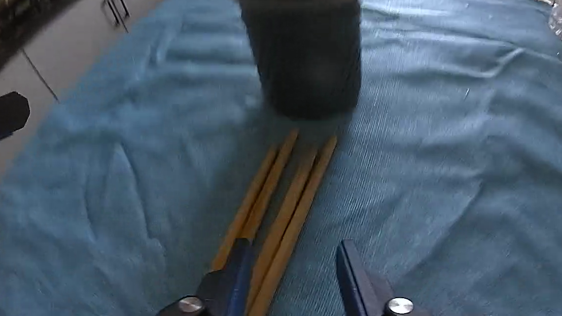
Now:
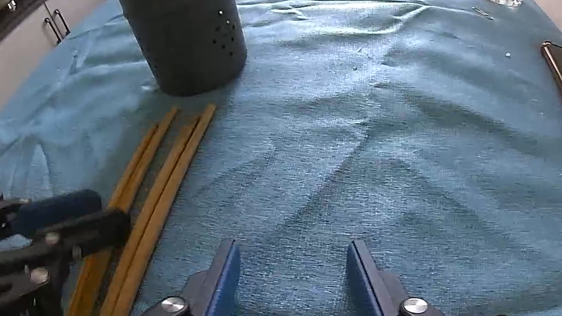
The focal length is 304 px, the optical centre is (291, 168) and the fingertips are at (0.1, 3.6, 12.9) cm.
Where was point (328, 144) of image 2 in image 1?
[447, 193]
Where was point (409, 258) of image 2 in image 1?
[507, 306]
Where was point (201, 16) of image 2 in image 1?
[332, 42]
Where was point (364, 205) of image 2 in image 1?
[476, 257]
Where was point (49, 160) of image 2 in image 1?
[134, 164]
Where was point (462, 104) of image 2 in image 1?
[554, 162]
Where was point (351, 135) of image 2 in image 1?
[467, 186]
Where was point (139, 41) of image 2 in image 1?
[257, 55]
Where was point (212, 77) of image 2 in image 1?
[332, 105]
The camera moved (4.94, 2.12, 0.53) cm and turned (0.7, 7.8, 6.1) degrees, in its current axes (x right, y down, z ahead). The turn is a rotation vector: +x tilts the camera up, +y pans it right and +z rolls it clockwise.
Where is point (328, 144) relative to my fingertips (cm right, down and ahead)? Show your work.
Same point in image 1: (447, 193)
Lens distortion: too large to triangulate
Depth by eye ~ 16.4 cm
Right of the camera = (x - centre x) * depth / focal length = (328 - 291) * 16.4 / 304 = 2.0 cm
Down from the camera = (y - centre y) * depth / focal length = (144 - 168) * 16.4 / 304 = -1.3 cm
Offset = (right, down, depth) - fingertips = (2.0, -1.3, 16.4) - (0.1, 3.6, 12.9) = (1.9, -4.9, 3.5) cm
Is that point where the fingertips would close? no
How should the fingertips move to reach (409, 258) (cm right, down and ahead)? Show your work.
Same point in image 1: (507, 306)
Lens distortion: too large to triangulate
Depth by eye ~ 12.2 cm
Right of the camera ~ 5.2 cm
Down from the camera ~ 3.9 cm
Offset = (right, down, depth) - fingertips = (5.2, 3.9, 12.2) - (0.1, 3.6, 12.9) = (5.1, 0.3, -0.7) cm
Is that point where the fingertips would close? no
